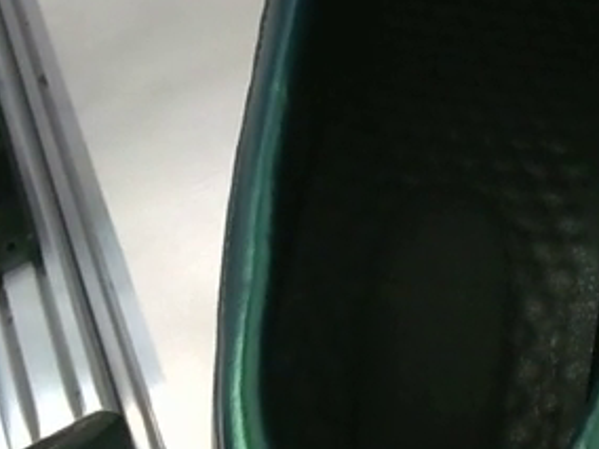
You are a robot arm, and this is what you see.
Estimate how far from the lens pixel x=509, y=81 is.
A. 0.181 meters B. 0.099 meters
A
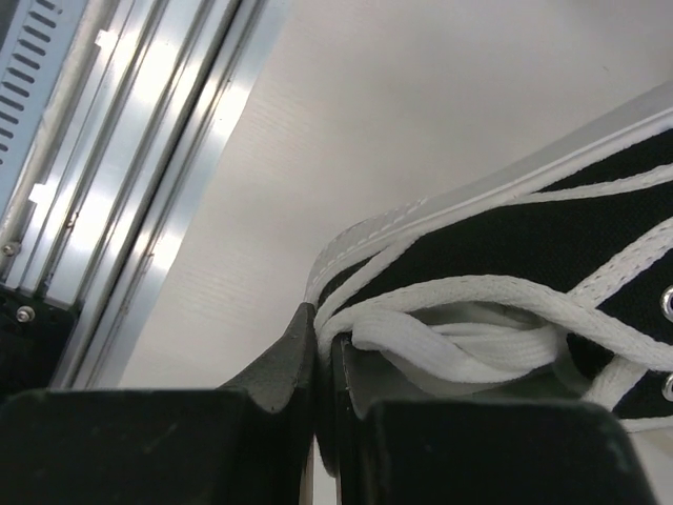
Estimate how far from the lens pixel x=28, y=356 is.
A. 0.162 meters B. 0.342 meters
B
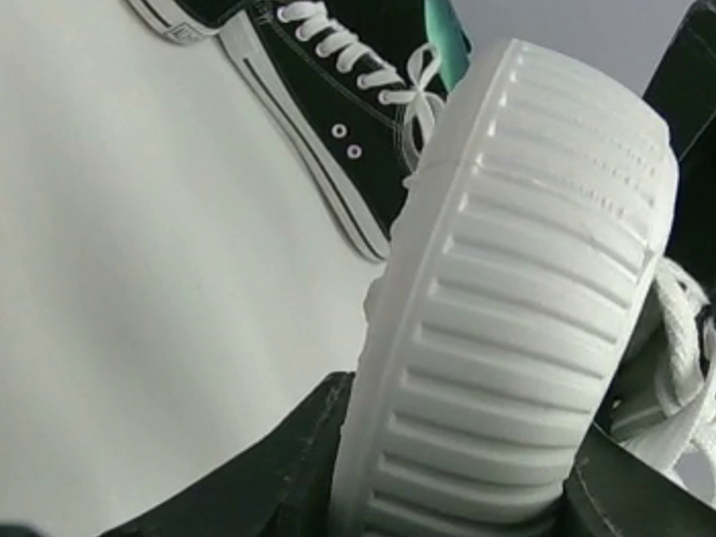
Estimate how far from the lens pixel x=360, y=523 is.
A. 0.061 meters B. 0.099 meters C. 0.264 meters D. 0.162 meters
B
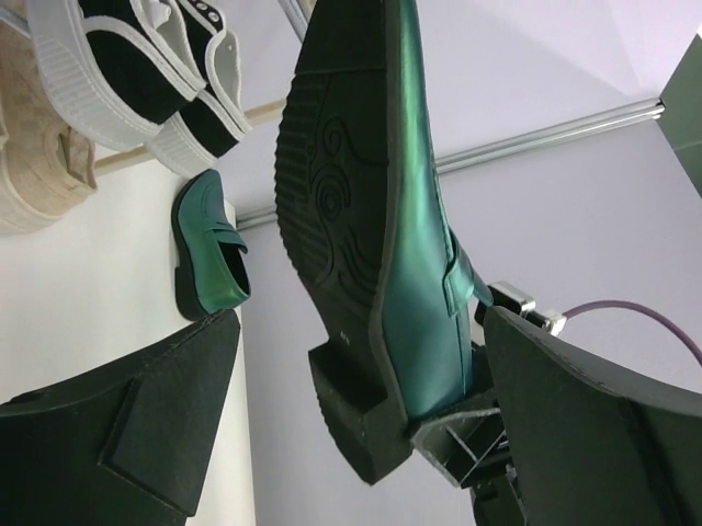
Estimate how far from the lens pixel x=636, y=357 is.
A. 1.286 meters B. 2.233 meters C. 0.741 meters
C
